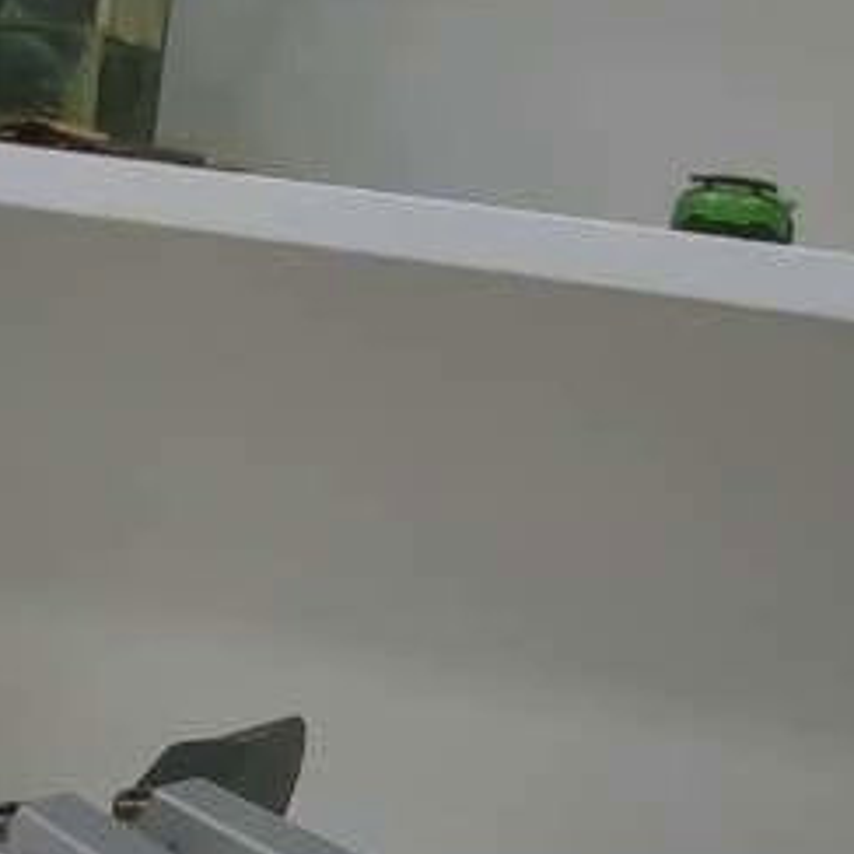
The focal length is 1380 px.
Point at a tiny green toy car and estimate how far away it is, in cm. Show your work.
Pixel: (743, 208)
Opposite edges: (679, 199), (793, 213)
Size in the image = √((793 - 679)² + (213 - 199)²) = 115 px
Physical size ≈ 3.7 cm
Depth = focal length × physical size / size in the image = 1380 × 3.7 / 115 = 44.4 cm
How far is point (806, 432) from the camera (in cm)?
61.8
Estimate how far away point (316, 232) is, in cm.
39.7
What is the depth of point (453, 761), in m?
0.653
